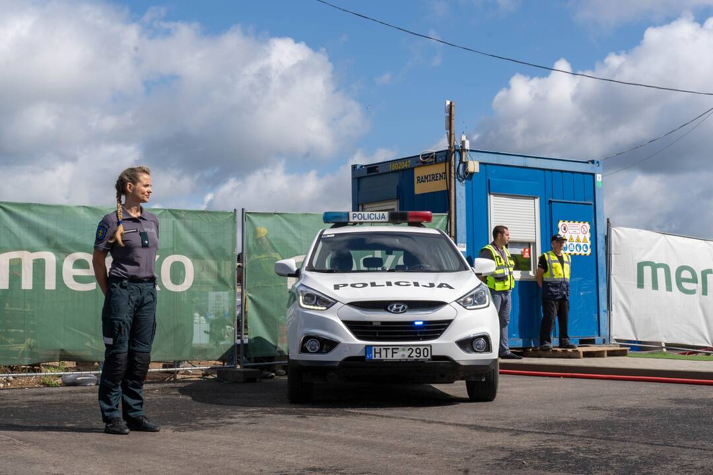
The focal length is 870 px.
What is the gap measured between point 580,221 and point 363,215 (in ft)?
19.8

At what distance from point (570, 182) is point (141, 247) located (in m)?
10.1

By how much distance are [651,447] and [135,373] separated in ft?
12.3

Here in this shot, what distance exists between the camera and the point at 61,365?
1052 cm

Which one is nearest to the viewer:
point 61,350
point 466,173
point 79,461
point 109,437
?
point 79,461

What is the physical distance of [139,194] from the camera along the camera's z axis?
6613mm

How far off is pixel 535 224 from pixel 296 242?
4.65 meters

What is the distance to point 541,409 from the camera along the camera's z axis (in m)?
7.79

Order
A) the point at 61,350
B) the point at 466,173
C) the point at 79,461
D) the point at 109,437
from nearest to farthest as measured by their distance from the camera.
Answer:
the point at 79,461, the point at 109,437, the point at 61,350, the point at 466,173

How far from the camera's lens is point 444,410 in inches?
311

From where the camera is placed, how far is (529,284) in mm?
14297

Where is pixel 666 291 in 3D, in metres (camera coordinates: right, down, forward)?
(5.51, 0.96, 15.39)

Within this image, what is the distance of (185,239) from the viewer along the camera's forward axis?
434 inches

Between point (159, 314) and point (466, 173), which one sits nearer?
point (159, 314)

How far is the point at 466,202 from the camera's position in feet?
45.6

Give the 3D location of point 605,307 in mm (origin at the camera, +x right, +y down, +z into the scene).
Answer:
(4312, 1205, 14984)

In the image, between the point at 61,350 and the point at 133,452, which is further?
the point at 61,350

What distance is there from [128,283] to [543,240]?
30.7ft

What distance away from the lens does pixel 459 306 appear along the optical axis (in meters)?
8.05

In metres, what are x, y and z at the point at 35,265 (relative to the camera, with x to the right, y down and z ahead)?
(-3.76, 0.33, 10.16)

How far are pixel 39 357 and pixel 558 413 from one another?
6061 millimetres

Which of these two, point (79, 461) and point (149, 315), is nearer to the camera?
point (79, 461)

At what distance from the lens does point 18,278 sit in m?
10.0
